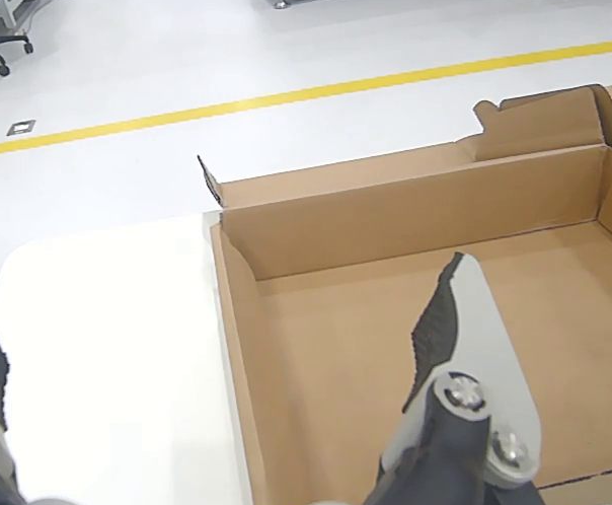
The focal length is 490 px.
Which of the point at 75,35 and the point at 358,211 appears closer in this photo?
the point at 358,211

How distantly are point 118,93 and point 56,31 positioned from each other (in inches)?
49.31

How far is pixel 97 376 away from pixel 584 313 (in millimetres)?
351

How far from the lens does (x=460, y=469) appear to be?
80 millimetres

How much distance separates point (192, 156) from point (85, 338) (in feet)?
5.019

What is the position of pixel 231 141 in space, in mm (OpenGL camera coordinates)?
(-285, 435, -1883)

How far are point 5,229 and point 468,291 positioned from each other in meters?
1.798

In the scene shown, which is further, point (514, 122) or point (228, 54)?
point (228, 54)

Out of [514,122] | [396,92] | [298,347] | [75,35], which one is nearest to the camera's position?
[298,347]

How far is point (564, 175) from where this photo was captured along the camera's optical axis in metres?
0.427

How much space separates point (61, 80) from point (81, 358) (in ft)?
8.328

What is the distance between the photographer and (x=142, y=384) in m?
0.343

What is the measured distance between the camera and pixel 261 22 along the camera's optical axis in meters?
2.711

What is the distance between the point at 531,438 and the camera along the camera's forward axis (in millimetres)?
93

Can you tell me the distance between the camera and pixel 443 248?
0.433 metres

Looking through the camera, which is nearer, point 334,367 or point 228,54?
point 334,367

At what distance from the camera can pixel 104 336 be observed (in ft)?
1.223

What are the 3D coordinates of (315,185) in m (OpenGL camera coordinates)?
(0.011, 0.081, -0.600)

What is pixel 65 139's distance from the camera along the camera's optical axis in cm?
194.8

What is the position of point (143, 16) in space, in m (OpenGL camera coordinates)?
(-1.034, 1.548, -2.953)

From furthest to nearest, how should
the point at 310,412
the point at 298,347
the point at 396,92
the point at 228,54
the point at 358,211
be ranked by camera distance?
1. the point at 228,54
2. the point at 396,92
3. the point at 358,211
4. the point at 298,347
5. the point at 310,412

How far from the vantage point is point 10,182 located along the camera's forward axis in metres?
1.735

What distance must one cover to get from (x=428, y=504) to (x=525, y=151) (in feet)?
1.646
